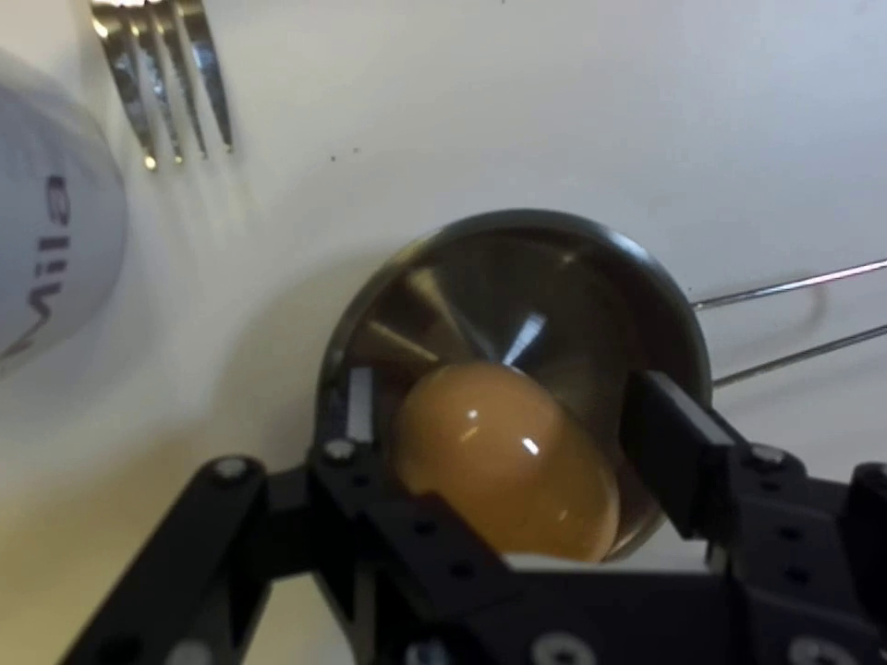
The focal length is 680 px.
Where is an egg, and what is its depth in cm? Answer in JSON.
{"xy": [506, 453], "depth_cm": 16.2}
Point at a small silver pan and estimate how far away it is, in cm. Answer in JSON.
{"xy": [570, 277], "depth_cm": 19.0}
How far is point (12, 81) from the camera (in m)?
0.133
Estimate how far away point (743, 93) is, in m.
0.183
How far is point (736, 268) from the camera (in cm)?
19.1
